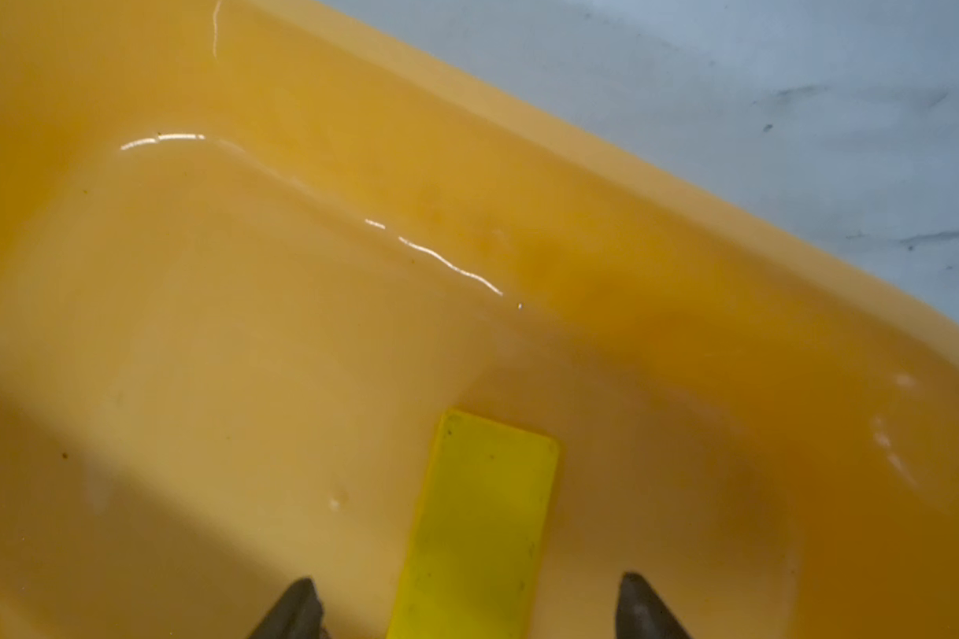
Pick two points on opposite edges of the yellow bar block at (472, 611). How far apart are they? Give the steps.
Physical span ~ 3.1 cm
Edges: (397, 593), (526, 624)
Span in pixels = sqrt((526 - 397)**2 + (624 - 593)**2) = 133 px
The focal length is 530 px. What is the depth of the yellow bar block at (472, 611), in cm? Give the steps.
Depth = focal length * physical span / span in pixels = 530 * 3.1 / 133 = 12.4 cm
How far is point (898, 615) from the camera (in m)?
0.101
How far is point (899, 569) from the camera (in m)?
0.102
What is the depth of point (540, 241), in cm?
11.7
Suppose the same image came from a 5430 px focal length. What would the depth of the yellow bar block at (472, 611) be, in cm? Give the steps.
Depth = focal length * physical span / span in pixels = 5430 * 3.1 / 133 = 126.6 cm
